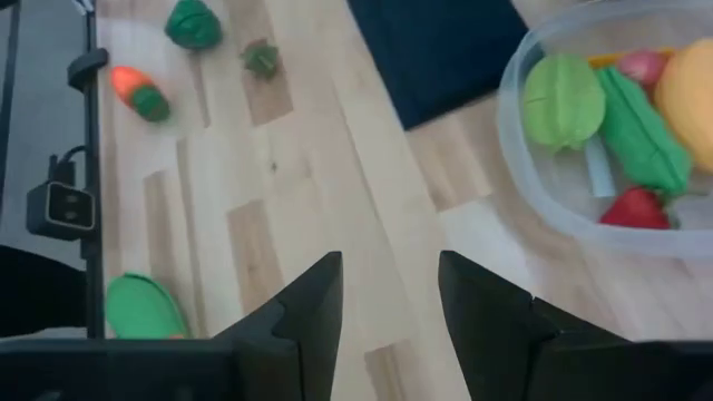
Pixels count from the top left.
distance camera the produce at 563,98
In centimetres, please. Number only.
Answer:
23.6
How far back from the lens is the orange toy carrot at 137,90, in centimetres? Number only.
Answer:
36.6
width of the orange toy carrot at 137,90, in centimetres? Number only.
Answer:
3.5
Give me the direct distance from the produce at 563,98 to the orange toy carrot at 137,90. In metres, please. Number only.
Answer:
0.386
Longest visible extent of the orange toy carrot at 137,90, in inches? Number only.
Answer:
3.2
